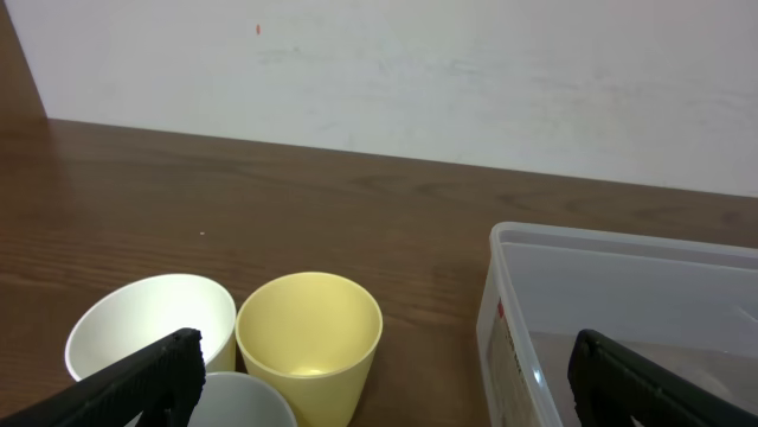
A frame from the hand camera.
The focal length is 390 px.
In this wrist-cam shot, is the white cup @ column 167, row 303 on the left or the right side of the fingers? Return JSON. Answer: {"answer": "left"}
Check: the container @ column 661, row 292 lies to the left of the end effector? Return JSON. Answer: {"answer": false}
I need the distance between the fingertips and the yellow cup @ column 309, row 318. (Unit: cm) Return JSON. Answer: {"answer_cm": 16.9}
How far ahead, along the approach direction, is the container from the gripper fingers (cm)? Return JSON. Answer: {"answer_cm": 18.2}
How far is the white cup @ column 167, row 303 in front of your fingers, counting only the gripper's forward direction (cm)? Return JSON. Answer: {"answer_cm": 11.3}
